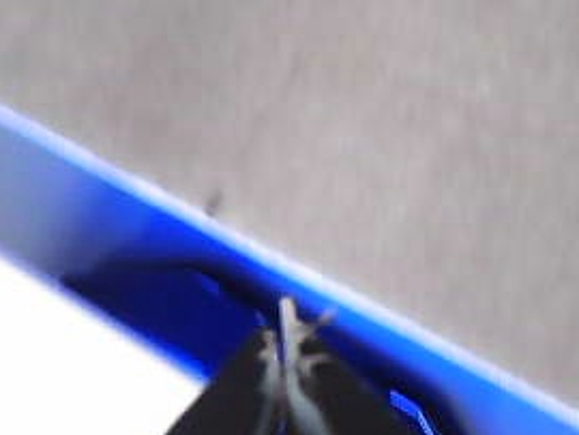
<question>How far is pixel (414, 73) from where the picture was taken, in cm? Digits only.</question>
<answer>33.2</answer>
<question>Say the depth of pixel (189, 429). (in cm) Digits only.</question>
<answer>10.0</answer>
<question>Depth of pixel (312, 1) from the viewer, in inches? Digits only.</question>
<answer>13.6</answer>
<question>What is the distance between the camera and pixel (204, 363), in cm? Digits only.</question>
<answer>38.1</answer>
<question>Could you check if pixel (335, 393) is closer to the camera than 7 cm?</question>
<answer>Nope.</answer>
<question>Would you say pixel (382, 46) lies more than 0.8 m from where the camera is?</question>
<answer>Nope.</answer>
